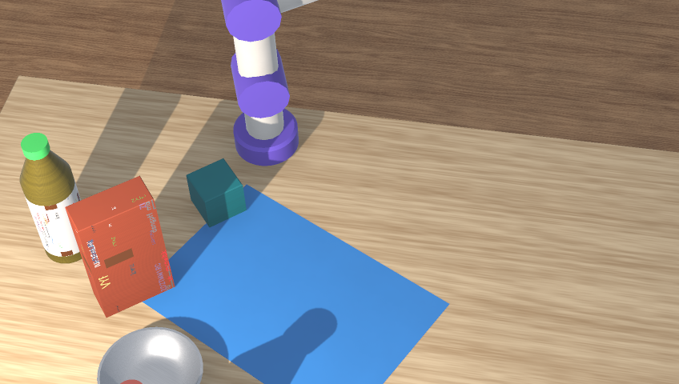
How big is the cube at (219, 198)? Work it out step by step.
Real size ≈ 7.0 cm
Endpoints: (205, 167), (228, 217)
Size in the image = √((228 − 205)² + (217 − 167)²) = 55 px
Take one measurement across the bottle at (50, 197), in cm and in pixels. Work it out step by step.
Real size ≈ 5.8 cm
Endpoints: (28, 205), (77, 189)
Size in the image = √((77 − 28)² + (205 − 189)²) = 52 px
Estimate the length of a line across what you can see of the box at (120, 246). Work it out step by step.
Real size ≈ 9.3 cm
Endpoints: (82, 260), (161, 233)
Size in the image = √((161 − 82)² + (260 − 233)²) = 83 px
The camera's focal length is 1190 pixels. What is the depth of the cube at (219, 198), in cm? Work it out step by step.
Distance = focal length × real size ÷ size in the image = 1190 × 7.0 ÷ 55 = 151.5 cm
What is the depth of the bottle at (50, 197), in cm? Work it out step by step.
Distance = focal length × real size ÷ size in the image = 1190 × 5.8 ÷ 52 = 132.7 cm
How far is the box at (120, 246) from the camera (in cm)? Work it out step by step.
Distance = focal length × real size ÷ size in the image = 1190 × 9.3 ÷ 83 = 133.3 cm
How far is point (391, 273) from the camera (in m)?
1.439
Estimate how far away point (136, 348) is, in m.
1.367
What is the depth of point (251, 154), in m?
1.537
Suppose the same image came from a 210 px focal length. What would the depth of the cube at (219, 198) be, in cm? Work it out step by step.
Distance = focal length × real size ÷ size in the image = 210 × 7.0 ÷ 55 = 26.7 cm
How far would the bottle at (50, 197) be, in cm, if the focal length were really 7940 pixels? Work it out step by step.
Distance = focal length × real size ÷ size in the image = 7940 × 5.8 ÷ 52 = 885.6 cm
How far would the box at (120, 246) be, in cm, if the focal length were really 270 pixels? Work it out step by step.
Distance = focal length × real size ÷ size in the image = 270 × 9.3 ÷ 83 = 30.3 cm
